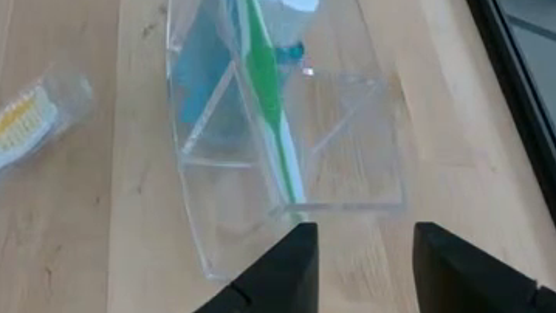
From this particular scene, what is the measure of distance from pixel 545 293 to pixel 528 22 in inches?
106.93

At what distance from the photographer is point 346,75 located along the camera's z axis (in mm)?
327

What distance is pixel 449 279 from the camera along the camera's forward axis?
81 millimetres

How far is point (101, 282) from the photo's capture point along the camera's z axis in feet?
0.66

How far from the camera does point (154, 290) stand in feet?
0.69

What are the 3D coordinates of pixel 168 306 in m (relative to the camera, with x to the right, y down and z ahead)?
(-0.044, 0.061, 0.208)

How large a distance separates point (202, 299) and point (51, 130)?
0.318 ft

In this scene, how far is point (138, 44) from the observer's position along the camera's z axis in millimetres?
268

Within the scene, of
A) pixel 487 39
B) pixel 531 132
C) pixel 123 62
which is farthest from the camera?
pixel 487 39

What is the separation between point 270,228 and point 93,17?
0.461 ft

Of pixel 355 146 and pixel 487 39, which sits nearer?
pixel 355 146

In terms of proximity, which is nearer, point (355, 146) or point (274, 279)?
point (274, 279)

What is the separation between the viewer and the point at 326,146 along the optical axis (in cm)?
28.9

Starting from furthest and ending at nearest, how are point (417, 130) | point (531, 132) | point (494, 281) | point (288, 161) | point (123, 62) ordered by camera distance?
1. point (531, 132)
2. point (417, 130)
3. point (123, 62)
4. point (288, 161)
5. point (494, 281)

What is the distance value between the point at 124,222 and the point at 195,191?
36 millimetres

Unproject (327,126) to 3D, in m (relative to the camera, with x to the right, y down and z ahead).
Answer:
(0.030, -0.018, 0.298)

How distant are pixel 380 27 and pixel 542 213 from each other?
0.18 meters

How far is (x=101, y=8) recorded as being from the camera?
0.27 m

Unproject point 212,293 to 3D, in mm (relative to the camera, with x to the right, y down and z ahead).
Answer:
(-28, 59, 219)

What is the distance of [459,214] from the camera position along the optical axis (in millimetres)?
309

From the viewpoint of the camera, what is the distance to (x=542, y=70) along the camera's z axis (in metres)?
2.23

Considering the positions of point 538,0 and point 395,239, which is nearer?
point 395,239

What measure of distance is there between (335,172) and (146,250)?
0.11 metres
